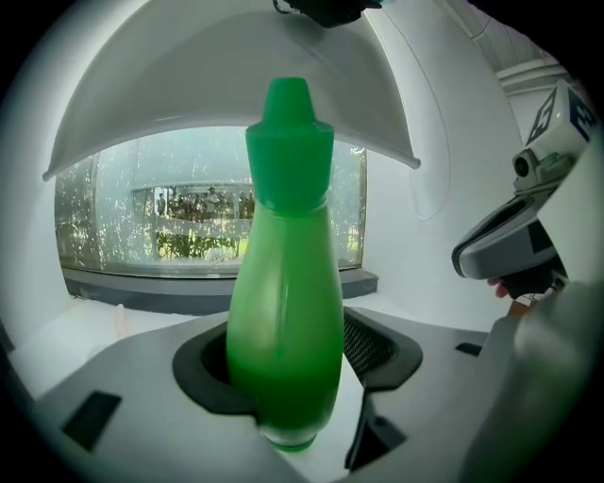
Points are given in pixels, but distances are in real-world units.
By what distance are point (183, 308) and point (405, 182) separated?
52.4 centimetres

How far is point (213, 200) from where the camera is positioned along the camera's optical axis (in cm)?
32.8

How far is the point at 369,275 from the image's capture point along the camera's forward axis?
352mm

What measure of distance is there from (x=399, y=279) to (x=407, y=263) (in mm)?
44

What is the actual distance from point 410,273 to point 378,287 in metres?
0.101

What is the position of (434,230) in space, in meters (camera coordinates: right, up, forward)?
(0.251, 0.021, 0.213)

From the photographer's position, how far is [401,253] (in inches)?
11.35

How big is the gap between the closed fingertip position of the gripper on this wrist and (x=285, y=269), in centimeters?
7.2

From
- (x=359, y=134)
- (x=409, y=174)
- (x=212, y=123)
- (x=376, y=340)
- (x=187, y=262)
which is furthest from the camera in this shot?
(x=187, y=262)

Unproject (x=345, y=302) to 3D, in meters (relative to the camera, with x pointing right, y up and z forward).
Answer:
(0.099, -0.138, 0.301)

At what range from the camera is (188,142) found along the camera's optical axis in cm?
28.2

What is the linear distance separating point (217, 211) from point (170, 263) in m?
0.200

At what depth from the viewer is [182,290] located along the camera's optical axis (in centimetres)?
22.2

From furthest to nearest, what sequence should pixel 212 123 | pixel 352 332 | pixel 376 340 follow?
pixel 212 123 > pixel 352 332 > pixel 376 340

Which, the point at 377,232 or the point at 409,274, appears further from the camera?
the point at 377,232

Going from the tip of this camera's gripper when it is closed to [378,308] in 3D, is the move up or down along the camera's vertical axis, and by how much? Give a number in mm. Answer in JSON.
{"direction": "down", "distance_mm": 96}

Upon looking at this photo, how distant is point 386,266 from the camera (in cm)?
32.9

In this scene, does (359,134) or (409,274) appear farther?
(409,274)

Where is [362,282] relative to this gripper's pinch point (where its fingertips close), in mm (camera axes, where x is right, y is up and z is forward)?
(141, -48, 217)

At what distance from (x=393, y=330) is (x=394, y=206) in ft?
1.062

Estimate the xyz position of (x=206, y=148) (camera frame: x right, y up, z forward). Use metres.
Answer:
(-0.257, 0.249, 0.299)

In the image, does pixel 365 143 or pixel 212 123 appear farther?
pixel 365 143

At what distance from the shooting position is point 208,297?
0.220 metres

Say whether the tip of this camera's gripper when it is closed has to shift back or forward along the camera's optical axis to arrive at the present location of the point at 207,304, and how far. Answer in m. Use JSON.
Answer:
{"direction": "forward", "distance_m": 0.108}

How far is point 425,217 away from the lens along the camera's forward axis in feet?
0.755

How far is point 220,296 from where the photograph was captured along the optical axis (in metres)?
0.227

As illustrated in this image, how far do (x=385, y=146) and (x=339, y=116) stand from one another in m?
0.086
